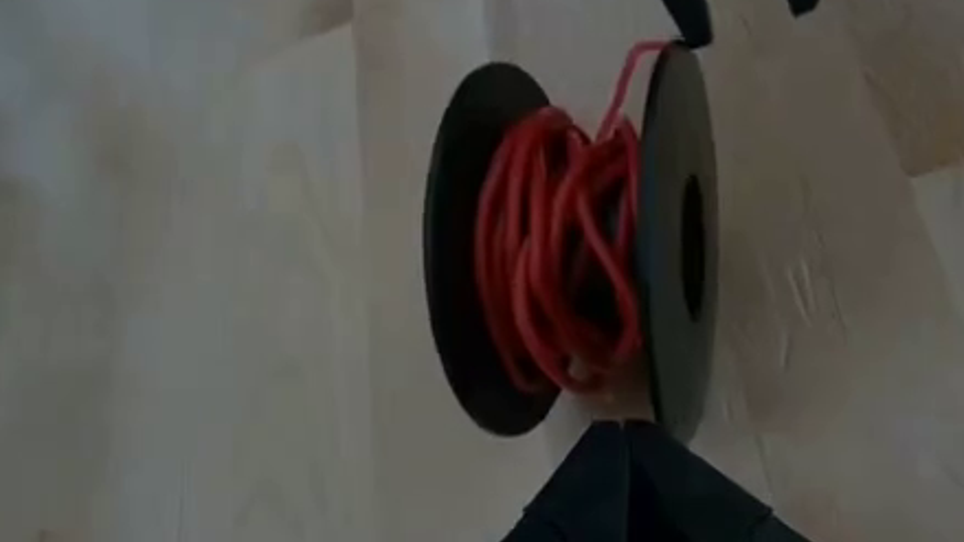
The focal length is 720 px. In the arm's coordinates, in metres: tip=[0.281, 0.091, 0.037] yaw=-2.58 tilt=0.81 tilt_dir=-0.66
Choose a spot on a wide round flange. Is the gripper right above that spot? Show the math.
Wide round flange: at (497, 97)
Where the gripper would land: (674, 493)
Offset right in the image ≈ -0.017 m
Offset up in the image ≈ 0.060 m
Image right, in the arm's axes = (cos(yaw), sin(yaw)) = (cos(-2.58), sin(-2.58)) = (-0.846, -0.533)
Image up, in the arm's axes = (-sin(yaw), cos(yaw)) = (0.533, -0.846)
Move = offset right × image right + offset up × image up = -0.017 × (-0.846, -0.533) + 0.060 × (0.533, -0.846) = (0.046, -0.042) m
Goal = tip + move = (0.281, 0.091) + (0.046, -0.042) = (0.327, 0.049) m
Length of the move = √(0.046² + (-0.042)²) = 0.062 m
Lined up (within 0.02 m)? 0.062 ≥ 0.02, so no
